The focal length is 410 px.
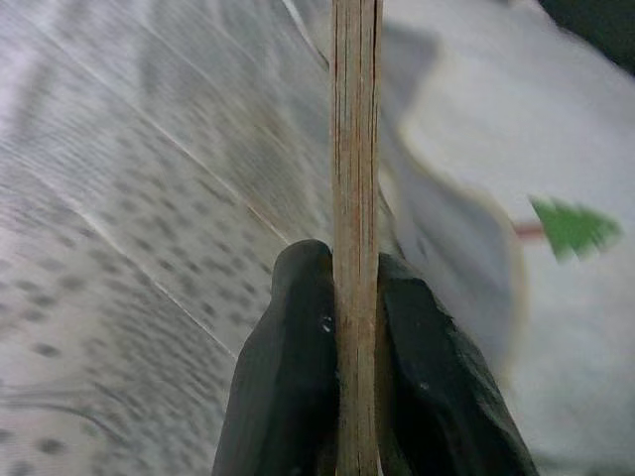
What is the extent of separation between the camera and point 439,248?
11.97 inches

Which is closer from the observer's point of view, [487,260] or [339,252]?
[339,252]

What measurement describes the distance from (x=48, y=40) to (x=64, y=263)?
0.200 m

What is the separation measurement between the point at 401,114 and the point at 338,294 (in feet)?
0.991

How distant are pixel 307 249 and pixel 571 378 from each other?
0.211 meters

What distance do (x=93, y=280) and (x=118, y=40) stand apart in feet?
0.780

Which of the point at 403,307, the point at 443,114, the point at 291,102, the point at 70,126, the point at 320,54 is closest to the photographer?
the point at 403,307

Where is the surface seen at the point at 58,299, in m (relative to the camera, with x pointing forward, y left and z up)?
(0.192, 0.125, -0.030)

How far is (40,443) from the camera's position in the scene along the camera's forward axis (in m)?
0.159

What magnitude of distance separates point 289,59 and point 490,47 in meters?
0.234

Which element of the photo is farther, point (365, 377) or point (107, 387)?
point (107, 387)

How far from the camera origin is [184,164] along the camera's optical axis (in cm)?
28.4

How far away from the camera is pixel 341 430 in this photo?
2.78 inches

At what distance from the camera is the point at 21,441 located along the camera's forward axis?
0.514 ft

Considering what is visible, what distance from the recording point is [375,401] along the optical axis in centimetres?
7.0

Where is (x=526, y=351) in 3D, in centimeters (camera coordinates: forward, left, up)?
(23.6, -12.1, -6.7)

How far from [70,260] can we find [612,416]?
29.8cm

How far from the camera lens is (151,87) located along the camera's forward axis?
32.0 cm

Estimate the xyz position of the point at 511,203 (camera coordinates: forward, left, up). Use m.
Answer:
(0.264, -0.125, 0.022)

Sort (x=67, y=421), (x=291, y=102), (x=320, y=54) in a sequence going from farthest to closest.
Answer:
(x=320, y=54)
(x=291, y=102)
(x=67, y=421)

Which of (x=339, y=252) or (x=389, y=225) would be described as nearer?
(x=339, y=252)

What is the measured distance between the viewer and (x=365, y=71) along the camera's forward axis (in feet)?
0.245

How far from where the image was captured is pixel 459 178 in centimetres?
29.1
